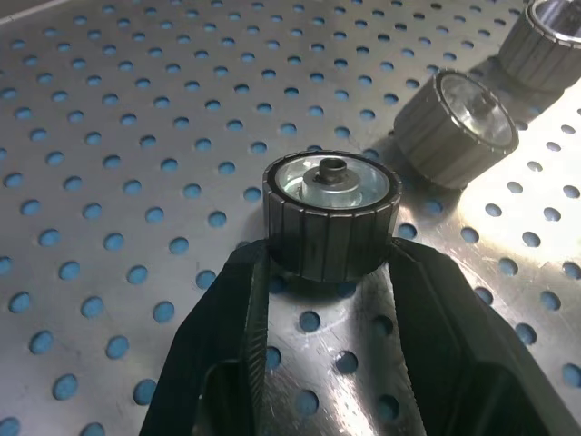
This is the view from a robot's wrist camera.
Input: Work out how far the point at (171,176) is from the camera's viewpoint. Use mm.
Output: 132 millimetres
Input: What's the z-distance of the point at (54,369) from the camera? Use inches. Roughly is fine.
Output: 4 inches
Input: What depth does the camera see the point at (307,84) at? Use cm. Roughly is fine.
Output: 16 centimetres
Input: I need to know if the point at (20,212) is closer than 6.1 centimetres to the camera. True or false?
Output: False
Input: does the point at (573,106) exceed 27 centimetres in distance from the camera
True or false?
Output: False
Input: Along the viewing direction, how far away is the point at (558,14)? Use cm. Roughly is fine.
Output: 15 centimetres
